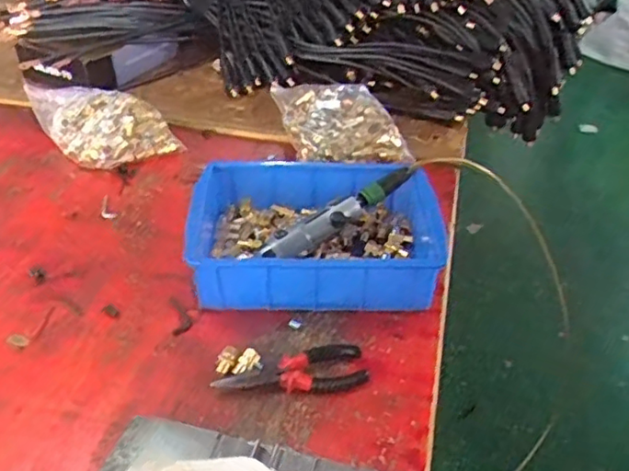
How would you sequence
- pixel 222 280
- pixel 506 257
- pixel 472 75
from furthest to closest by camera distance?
1. pixel 506 257
2. pixel 472 75
3. pixel 222 280

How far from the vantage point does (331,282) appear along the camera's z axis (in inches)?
27.20

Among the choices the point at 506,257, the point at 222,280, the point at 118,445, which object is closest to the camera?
the point at 118,445

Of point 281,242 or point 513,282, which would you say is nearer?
point 281,242

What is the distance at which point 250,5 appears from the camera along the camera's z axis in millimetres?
1189

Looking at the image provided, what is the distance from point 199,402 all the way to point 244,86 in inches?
27.01

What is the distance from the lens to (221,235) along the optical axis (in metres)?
0.795

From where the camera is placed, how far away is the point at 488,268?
195.9cm

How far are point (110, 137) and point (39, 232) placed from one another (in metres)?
0.200

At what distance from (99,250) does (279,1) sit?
2.158 feet

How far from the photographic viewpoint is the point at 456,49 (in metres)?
1.162

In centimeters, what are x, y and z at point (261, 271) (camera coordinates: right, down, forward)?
(-5.8, 4.0, 67.6)

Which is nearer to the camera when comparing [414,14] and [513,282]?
[414,14]

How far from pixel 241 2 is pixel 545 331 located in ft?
4.053

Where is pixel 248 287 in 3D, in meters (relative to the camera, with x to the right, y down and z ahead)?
(-0.075, 0.059, 0.703)

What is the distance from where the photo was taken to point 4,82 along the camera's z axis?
114.2 cm

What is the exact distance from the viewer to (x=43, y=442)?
0.588 m

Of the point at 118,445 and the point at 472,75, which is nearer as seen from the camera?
the point at 118,445

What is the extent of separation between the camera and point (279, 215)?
83.0cm

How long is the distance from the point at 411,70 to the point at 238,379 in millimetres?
714

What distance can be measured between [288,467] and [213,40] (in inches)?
33.44

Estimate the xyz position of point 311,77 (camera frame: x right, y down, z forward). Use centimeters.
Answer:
(-0.6, -29.9, 116.5)

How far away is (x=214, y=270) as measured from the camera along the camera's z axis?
2.231 feet
